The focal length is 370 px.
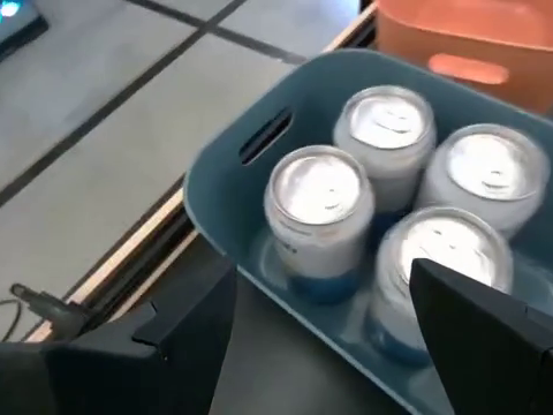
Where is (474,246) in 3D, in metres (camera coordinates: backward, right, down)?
(-0.182, 0.099, 0.019)

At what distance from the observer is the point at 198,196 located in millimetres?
236

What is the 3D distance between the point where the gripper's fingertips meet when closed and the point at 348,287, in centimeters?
17.6

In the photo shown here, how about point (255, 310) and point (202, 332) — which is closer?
point (202, 332)

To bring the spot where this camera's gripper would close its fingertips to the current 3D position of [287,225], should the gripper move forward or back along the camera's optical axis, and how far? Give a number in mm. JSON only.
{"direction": "forward", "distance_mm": 99}

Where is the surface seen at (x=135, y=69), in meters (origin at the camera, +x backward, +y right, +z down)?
(-1.868, -0.695, -0.680)

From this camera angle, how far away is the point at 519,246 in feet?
0.949

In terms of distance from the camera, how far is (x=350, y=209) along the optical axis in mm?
203

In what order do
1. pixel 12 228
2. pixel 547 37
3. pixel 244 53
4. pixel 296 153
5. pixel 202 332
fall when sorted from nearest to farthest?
pixel 202 332
pixel 296 153
pixel 547 37
pixel 12 228
pixel 244 53

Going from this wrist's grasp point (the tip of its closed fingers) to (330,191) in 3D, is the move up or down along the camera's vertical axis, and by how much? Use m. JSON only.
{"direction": "up", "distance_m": 0.029}

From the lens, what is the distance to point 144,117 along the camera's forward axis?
167.3 centimetres

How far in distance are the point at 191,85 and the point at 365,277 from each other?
163.0cm

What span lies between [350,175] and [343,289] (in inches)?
3.85

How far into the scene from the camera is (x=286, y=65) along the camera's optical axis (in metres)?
1.734

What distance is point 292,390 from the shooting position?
0.272 meters

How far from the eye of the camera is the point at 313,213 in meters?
0.203

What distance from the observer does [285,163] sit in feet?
0.723

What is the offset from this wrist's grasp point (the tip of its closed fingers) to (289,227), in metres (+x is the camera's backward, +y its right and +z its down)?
(-0.099, -0.007, -0.009)

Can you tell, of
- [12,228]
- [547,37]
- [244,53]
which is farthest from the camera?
[244,53]

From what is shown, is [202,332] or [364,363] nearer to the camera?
[202,332]

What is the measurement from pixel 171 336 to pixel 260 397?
241 millimetres

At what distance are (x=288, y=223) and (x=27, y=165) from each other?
1.786 meters

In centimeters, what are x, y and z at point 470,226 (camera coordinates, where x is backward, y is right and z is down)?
(-18.8, 10.0, 1.0)

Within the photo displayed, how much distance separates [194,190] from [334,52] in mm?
148

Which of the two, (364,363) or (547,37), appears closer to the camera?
(364,363)

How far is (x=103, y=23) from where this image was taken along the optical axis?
2.138 meters

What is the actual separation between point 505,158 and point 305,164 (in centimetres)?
11.3
